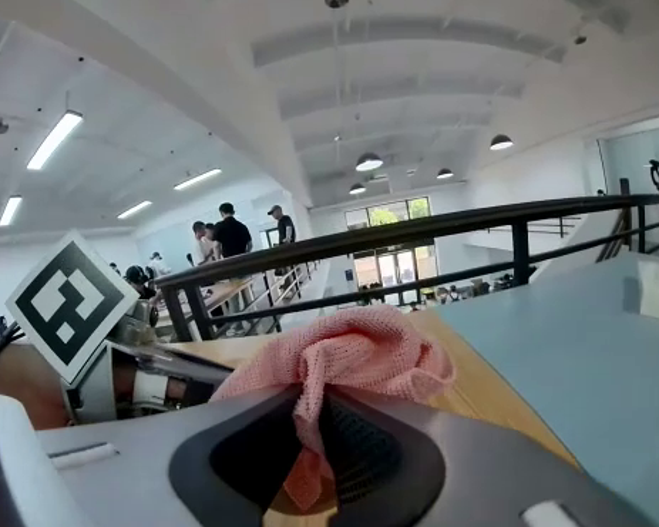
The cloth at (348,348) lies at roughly 4.3 in from the camera.
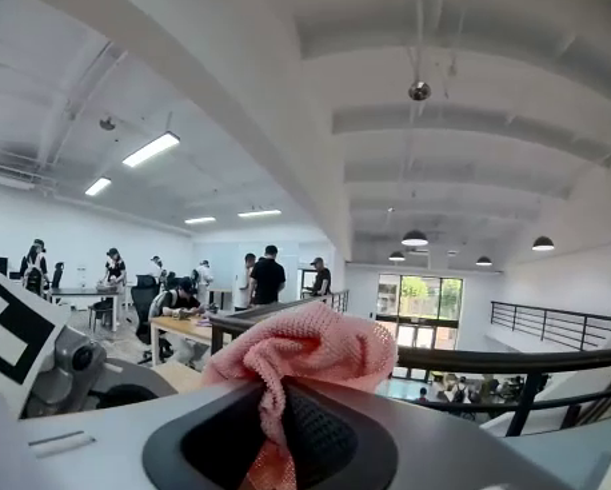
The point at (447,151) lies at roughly 140.4 in from the camera.
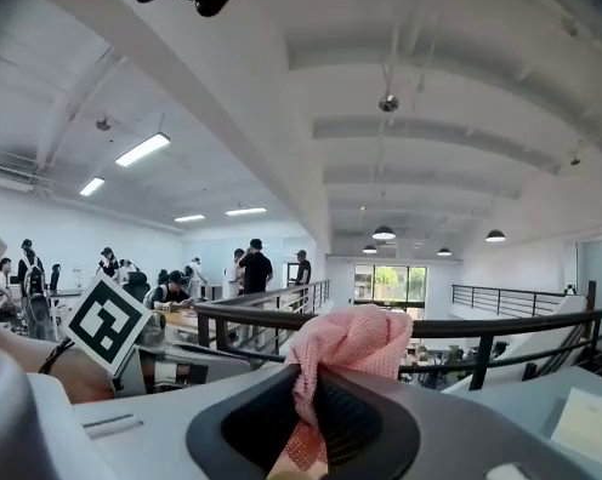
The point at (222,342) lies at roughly 36.8 in from the camera.
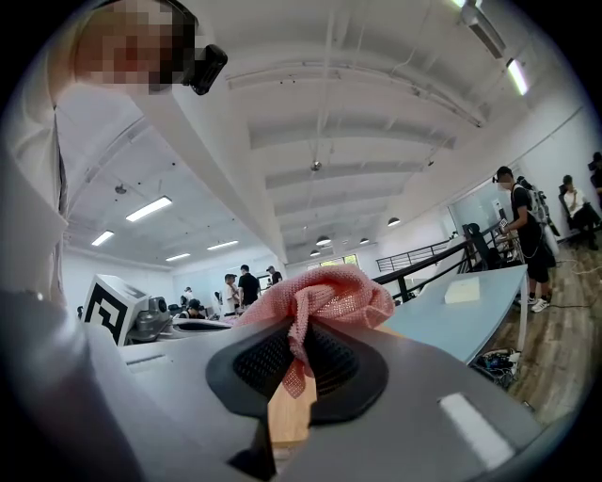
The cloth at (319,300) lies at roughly 4.2 in from the camera.
